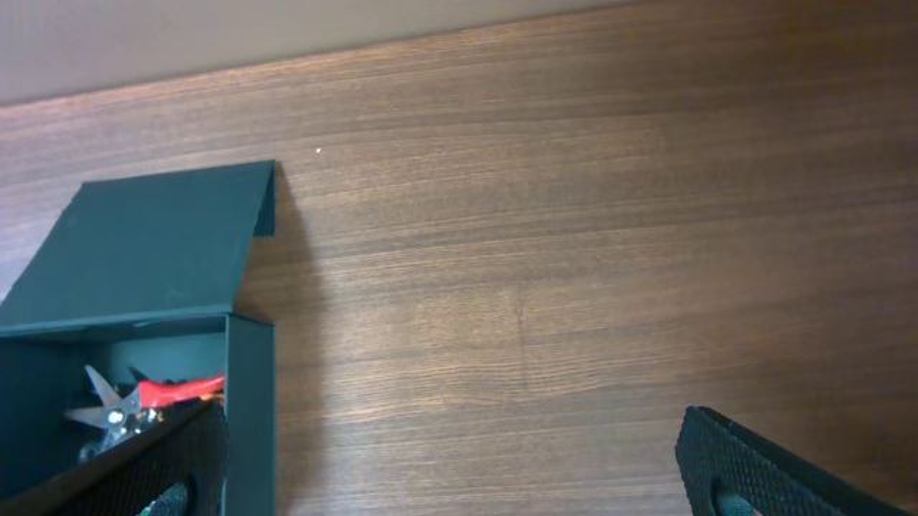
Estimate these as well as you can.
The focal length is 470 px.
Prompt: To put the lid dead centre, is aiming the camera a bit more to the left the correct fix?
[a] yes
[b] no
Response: a

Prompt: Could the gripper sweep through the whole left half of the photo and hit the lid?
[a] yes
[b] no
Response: a

